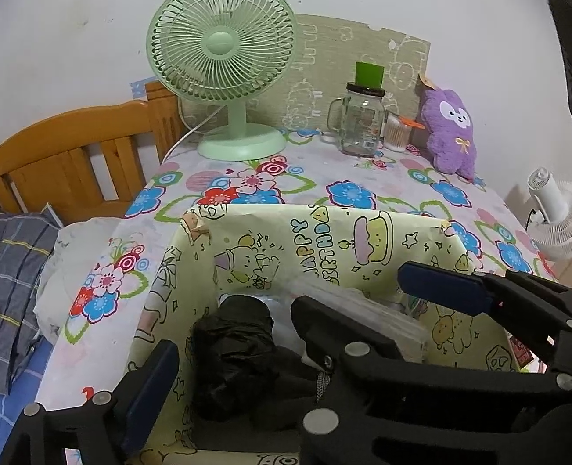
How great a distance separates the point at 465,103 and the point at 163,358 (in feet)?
2.627

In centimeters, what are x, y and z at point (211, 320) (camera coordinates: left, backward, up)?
(4.7, -16.0, -5.5)

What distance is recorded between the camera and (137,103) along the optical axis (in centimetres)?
50.6

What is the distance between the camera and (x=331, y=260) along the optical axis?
0.201 m

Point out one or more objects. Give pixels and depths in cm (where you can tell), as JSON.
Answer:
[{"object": "pouch", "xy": [373, 311], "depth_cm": 16.7}, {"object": "white fan", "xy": [562, 220]}, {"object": "yellow cartoon-print box", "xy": [315, 232], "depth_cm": 18.6}]

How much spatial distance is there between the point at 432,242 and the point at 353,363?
165 millimetres

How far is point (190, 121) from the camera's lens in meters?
0.589

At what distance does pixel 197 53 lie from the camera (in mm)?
301

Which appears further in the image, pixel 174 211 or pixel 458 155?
pixel 458 155

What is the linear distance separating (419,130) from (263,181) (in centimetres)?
43.5

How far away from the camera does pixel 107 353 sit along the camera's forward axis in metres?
0.181

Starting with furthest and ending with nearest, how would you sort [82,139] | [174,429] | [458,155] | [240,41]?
1. [82,139]
2. [458,155]
3. [240,41]
4. [174,429]

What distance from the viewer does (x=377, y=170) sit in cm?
46.7

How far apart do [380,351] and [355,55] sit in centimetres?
62.7

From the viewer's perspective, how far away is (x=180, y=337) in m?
0.131

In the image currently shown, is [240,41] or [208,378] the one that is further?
[240,41]

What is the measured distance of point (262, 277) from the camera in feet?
0.686

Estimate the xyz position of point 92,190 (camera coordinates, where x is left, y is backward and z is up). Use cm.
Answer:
(56.6, -64.8, 14.8)
